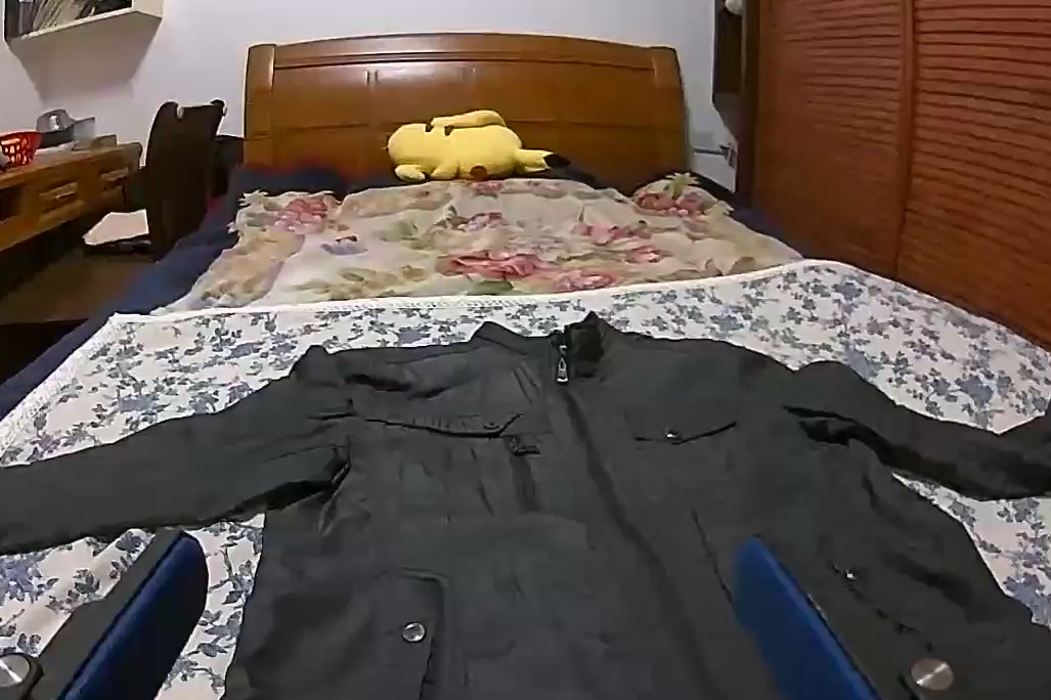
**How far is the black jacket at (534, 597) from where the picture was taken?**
0.38 m.

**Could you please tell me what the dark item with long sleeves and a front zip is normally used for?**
Wearing over other clothes

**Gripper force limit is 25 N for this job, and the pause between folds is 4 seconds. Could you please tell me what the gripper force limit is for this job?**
The gripper force limit is 25 N.

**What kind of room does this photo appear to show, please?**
A bedroom

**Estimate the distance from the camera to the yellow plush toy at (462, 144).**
1.74 m.

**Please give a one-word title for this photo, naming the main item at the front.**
Jacket

